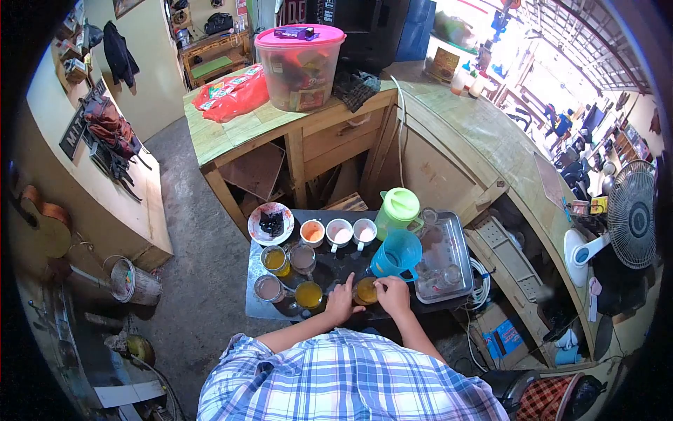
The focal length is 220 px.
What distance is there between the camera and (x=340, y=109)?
70.6 cm

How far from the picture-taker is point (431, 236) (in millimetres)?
793

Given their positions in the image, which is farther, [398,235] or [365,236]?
[365,236]

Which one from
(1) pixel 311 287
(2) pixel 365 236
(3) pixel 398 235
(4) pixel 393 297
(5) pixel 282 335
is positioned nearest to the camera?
(5) pixel 282 335

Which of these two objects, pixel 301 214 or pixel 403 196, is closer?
pixel 403 196

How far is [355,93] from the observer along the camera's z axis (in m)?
0.713

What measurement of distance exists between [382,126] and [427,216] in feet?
1.648

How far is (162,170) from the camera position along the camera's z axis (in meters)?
1.786

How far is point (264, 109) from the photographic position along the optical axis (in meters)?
0.632

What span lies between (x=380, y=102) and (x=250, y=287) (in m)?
0.846

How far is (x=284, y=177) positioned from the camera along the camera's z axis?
0.844 meters

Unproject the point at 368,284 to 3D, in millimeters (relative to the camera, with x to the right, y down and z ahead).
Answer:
(85, 245, 637)

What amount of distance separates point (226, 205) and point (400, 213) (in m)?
0.578

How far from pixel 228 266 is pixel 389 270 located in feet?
4.181

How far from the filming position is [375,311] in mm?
633

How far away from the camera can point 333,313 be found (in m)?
0.505

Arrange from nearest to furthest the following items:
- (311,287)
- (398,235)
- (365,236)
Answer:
(398,235), (311,287), (365,236)

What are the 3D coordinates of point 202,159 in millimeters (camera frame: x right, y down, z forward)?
(-385, -127, 503)

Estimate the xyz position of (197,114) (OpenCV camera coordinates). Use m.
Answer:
(-0.522, -0.330, 0.610)

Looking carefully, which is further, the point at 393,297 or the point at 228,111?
the point at 228,111

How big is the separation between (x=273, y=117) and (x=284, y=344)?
0.623 m

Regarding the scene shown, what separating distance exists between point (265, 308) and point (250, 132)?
55.1 cm

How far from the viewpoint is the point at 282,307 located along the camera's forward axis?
621 millimetres
